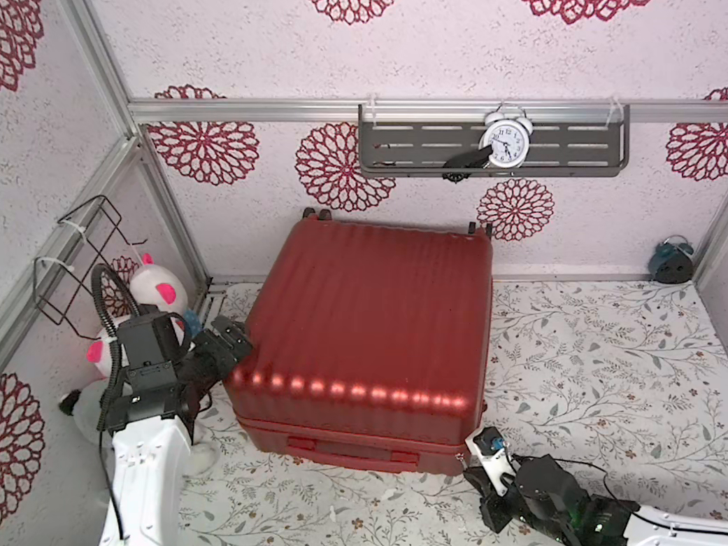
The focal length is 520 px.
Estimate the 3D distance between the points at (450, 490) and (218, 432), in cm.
44.8
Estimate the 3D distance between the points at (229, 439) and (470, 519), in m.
0.467
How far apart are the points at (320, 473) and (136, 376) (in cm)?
41.5
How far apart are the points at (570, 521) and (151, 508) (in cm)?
45.5
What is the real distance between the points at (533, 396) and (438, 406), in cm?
35.1
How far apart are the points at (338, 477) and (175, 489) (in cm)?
44.4
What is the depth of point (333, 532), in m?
0.866
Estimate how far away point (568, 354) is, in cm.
111.0
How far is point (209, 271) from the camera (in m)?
1.266
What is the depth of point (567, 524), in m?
0.629
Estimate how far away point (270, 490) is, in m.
0.910
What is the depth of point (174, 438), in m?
0.531
